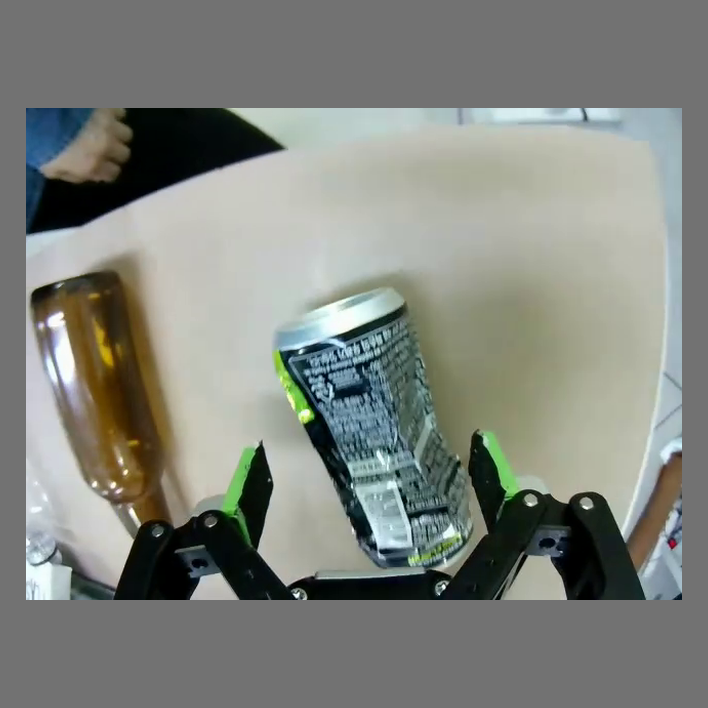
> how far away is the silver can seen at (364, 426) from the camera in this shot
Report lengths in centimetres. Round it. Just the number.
12
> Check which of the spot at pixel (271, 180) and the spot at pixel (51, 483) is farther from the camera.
spot at pixel (51, 483)
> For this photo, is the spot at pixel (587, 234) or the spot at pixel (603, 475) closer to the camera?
spot at pixel (587, 234)
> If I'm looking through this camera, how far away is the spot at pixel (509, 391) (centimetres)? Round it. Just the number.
16
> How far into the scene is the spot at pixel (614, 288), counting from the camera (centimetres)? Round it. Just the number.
13
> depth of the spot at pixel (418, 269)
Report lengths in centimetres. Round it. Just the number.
15
